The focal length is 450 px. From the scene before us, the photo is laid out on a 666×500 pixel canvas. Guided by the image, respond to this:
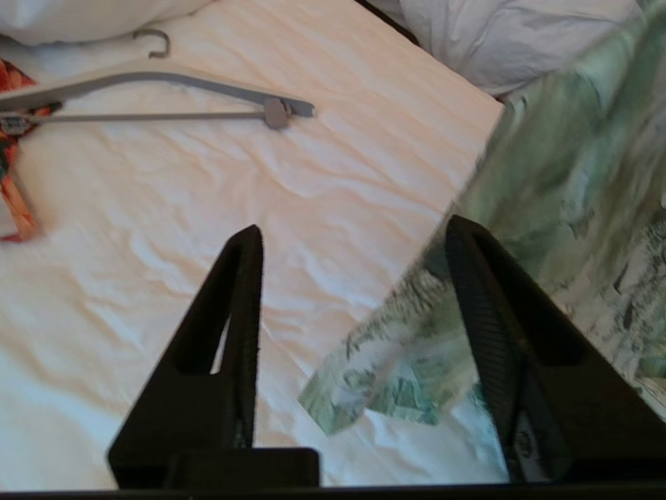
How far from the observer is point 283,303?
0.46 meters

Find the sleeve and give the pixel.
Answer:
(397,368)

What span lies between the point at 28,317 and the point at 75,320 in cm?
4.1

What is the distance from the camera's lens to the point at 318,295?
47.4 centimetres

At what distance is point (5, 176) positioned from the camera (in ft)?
1.47

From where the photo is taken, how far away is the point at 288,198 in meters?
0.54

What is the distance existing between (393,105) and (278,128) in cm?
19.3

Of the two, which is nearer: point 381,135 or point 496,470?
point 496,470

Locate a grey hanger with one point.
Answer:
(148, 76)

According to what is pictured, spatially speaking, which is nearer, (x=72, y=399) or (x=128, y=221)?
(x=72, y=399)

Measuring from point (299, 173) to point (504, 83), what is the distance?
789 mm

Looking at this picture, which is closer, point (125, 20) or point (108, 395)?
point (108, 395)

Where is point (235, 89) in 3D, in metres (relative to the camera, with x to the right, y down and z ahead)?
(-0.138, -0.225, 0.627)

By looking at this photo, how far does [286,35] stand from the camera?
75.6cm

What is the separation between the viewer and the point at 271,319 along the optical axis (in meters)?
0.45

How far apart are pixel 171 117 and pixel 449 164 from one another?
1.255 feet

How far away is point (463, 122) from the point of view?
697mm

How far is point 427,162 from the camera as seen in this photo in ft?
2.05

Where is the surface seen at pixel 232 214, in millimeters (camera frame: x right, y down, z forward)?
(-116, -41, 513)
